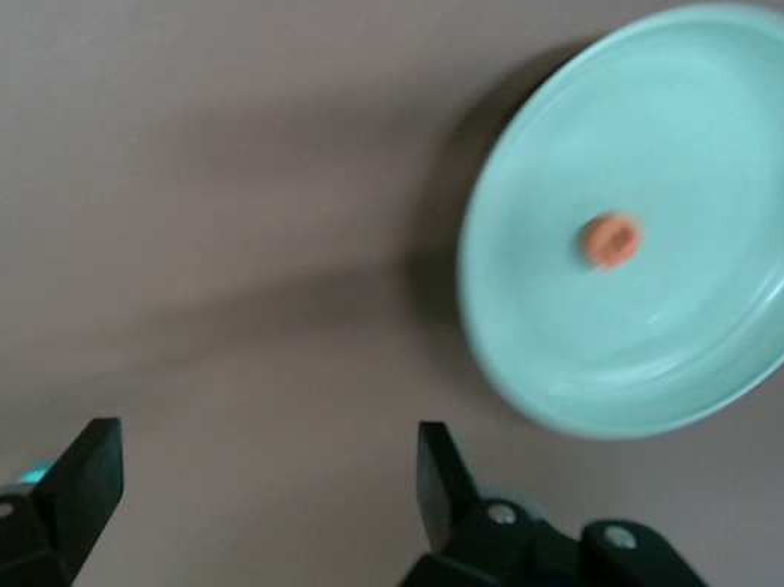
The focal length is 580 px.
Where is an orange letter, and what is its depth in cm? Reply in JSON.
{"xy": [609, 241], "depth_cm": 27.0}
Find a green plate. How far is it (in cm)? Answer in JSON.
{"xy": [706, 379], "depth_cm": 29.5}
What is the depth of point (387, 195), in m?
0.260
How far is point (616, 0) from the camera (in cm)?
25.0
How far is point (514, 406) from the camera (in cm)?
30.2
